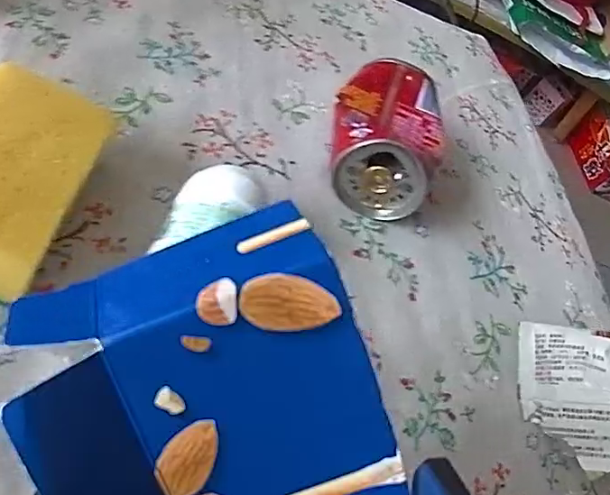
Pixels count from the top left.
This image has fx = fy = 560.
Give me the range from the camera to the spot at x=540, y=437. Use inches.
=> 10.1 in.
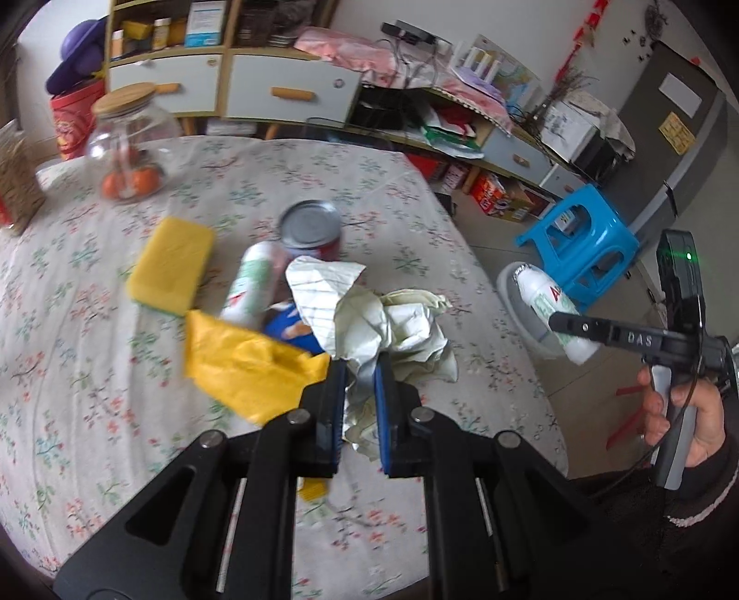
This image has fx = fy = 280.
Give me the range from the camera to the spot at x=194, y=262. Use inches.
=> 8.3 in.
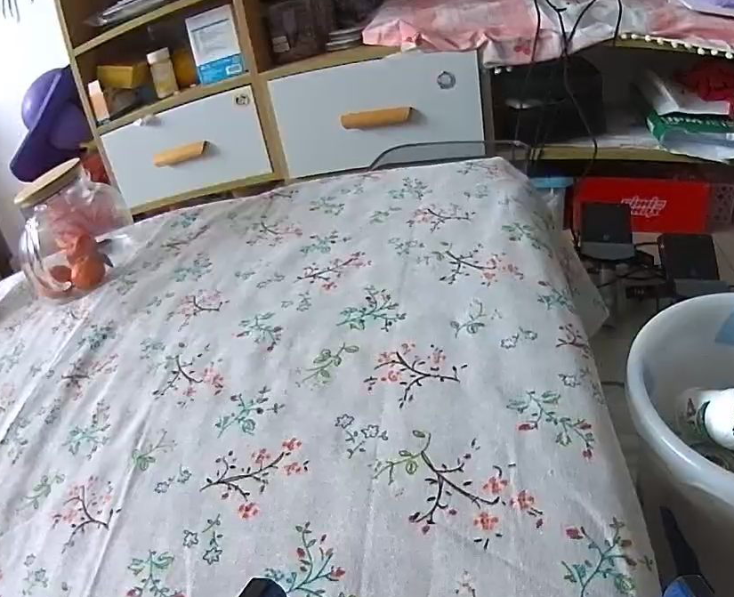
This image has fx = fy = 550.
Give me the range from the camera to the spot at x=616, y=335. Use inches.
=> 30.3 in.
